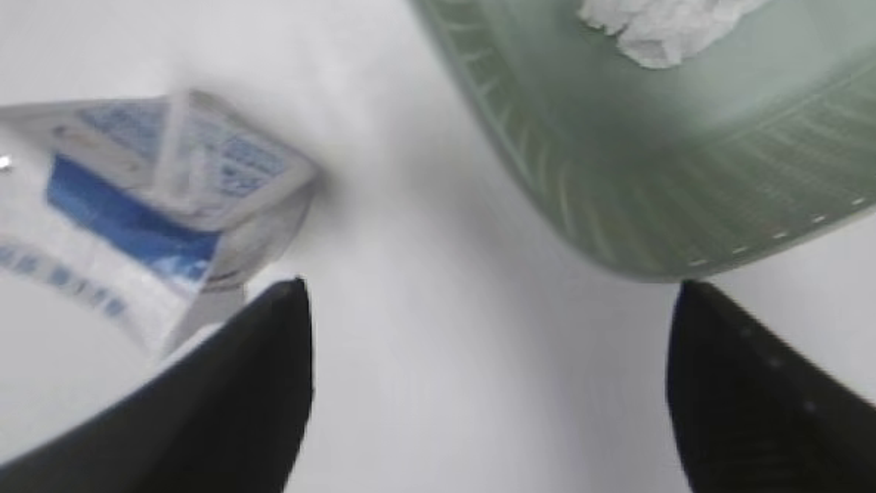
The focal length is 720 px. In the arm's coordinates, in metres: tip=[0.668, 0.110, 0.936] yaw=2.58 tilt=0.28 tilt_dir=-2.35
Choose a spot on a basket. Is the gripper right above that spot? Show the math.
Basket: at (695, 182)
Where the gripper would land: (457, 187)
Offset right in the picture ≈ 0.080 m
Offset up in the picture ≈ 0.009 m
Picture right, in the arm's axes = (cos(yaw), sin(yaw)) = (cos(2.58), sin(2.58)) = (-0.846, 0.533)
Picture up, in the arm's axes = (-sin(yaw), cos(yaw)) = (-0.533, -0.846)
Move = offset right * picture right + offset up * picture up = 0.080 * (-0.846, 0.533) + 0.009 * (-0.533, -0.846) = (-0.072, 0.035) m
Target = tip + move = (0.668, 0.110) + (-0.072, 0.035) = (0.596, 0.145) m
Length of the move = sqrt((-0.072)^2 + 0.035^2) = 0.080 m
Lined up (within 0.02 m)? 0.080 >= 0.02, so no
